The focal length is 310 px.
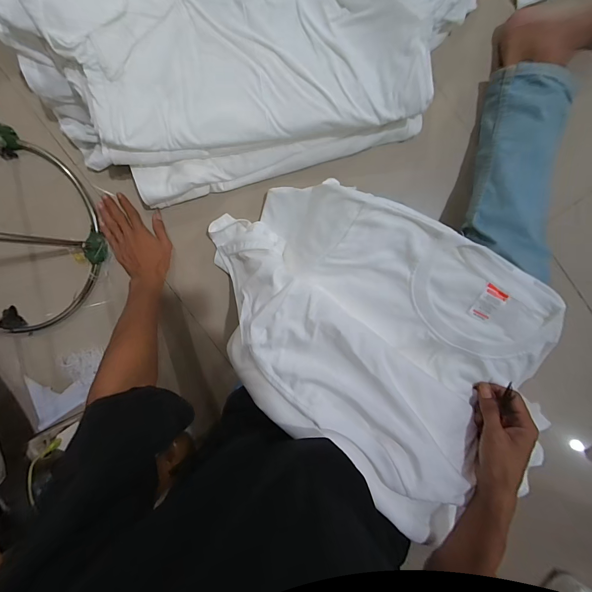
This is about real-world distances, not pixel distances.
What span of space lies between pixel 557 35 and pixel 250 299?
66.1 centimetres

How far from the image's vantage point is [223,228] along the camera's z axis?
56.5cm

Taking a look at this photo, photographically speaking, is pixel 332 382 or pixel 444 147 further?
pixel 444 147

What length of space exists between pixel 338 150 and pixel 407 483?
1.681 feet

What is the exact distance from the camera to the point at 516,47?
520 millimetres

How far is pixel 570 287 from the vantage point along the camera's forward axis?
0.59 m

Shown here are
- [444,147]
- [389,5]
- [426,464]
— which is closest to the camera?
[426,464]

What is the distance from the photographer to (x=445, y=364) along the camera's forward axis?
1.442 ft

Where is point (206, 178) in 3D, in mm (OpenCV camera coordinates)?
(-152, -200, 533)

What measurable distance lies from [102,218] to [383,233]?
491 millimetres

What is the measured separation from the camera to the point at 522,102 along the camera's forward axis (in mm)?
480

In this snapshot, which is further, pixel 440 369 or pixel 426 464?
pixel 440 369

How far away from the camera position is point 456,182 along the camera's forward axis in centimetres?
56.6

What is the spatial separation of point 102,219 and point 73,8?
29.1 centimetres

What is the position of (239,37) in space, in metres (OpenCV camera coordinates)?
(-0.084, -0.385, 0.466)

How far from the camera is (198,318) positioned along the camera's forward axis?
1.956ft

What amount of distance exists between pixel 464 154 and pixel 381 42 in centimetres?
23.2

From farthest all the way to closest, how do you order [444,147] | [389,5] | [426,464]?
[444,147]
[389,5]
[426,464]

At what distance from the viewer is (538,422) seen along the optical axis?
0.59 meters

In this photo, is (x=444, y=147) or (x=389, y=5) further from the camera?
(x=444, y=147)

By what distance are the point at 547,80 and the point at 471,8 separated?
0.576ft

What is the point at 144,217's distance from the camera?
0.57m

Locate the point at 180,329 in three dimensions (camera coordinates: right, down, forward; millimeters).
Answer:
(-218, 62, 593)
